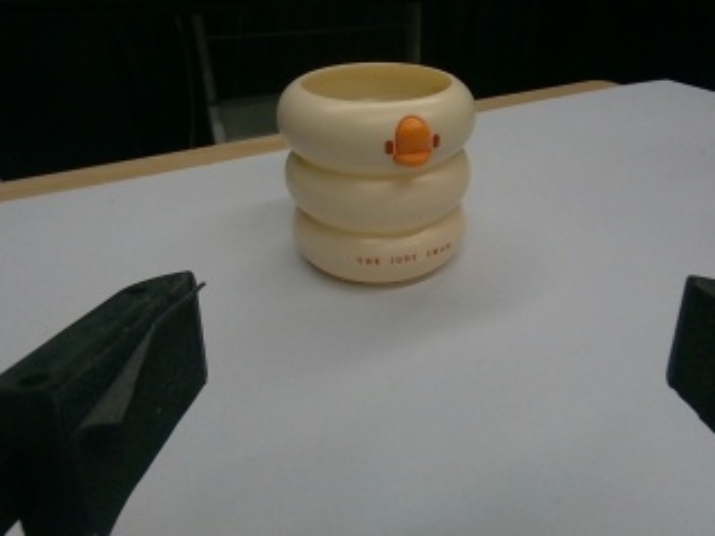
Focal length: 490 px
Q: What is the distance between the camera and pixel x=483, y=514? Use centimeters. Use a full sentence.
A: From where the picture was taken, pixel x=483, y=514 is about 15.8 cm away.
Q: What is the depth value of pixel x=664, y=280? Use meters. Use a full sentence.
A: Pixel x=664, y=280 appears at a camera distance of 0.262 m.
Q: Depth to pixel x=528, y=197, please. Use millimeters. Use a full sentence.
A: The range from the camera to pixel x=528, y=197 is 351 mm.
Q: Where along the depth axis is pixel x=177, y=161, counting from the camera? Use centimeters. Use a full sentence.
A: The depth of pixel x=177, y=161 is 47.1 cm.
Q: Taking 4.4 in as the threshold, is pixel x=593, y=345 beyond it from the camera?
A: Yes.
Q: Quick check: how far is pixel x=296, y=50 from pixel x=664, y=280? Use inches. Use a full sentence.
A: The distance from pixel x=296, y=50 to pixel x=664, y=280 is 65.1 in.
